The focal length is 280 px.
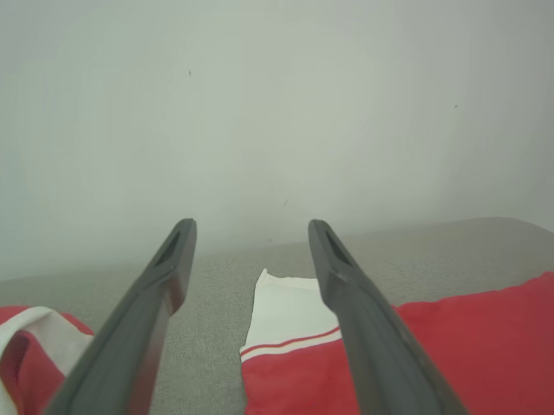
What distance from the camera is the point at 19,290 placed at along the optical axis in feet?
1.04

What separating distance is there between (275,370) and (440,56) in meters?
0.64

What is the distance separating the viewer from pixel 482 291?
0.38 metres

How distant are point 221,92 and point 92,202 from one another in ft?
0.98

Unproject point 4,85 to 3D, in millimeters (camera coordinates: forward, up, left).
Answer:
(351, 180, 400)

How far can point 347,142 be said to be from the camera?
0.59 m

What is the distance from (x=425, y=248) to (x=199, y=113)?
42.9cm

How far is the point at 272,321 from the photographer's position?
0.982 ft

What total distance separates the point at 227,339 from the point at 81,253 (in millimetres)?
389

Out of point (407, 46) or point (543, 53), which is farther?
point (543, 53)

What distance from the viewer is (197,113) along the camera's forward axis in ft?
1.52

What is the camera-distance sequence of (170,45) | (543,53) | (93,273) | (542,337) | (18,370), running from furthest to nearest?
(543,53)
(170,45)
(93,273)
(542,337)
(18,370)

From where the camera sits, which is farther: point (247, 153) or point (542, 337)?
point (247, 153)

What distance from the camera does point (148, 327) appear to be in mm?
65

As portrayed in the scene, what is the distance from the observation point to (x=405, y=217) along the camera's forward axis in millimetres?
731

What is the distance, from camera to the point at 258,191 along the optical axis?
0.57 meters

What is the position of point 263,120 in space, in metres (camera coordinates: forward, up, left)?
(0.508, 0.157, 0.025)

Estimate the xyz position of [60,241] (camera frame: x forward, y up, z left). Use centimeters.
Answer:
(46.8, -6.3, 39.4)

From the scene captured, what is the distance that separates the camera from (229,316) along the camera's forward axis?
11.81 inches

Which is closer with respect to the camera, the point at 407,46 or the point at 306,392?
the point at 306,392

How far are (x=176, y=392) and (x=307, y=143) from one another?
456 mm

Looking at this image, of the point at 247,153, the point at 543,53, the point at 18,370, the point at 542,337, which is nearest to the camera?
the point at 18,370

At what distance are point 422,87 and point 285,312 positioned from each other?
1.754 ft
